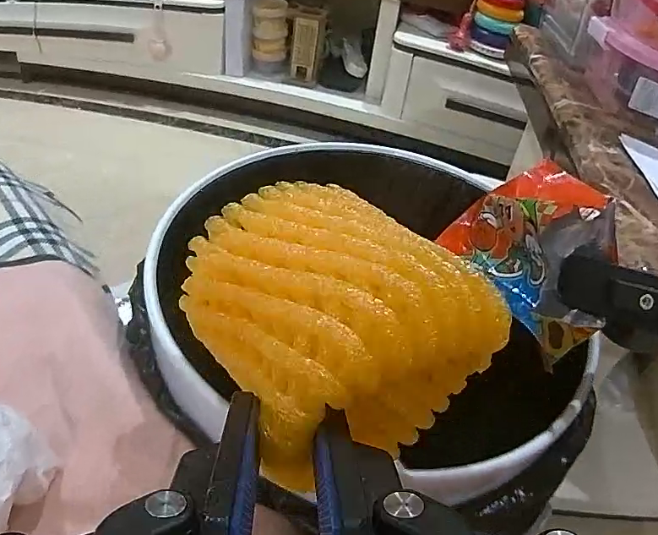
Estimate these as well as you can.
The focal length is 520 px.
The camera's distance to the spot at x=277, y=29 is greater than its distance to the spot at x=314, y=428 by 108.7 centimetres.
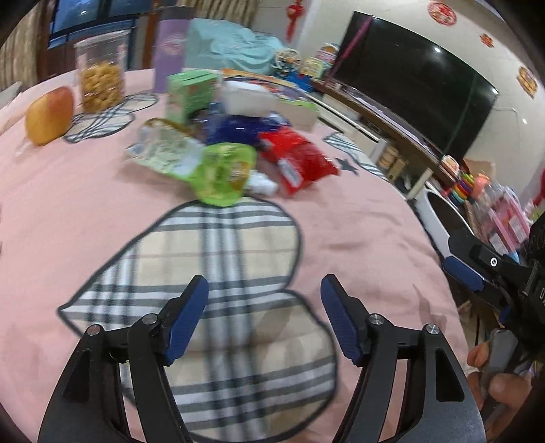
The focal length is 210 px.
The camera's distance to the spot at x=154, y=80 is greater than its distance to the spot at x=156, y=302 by 19.9 centimetres.
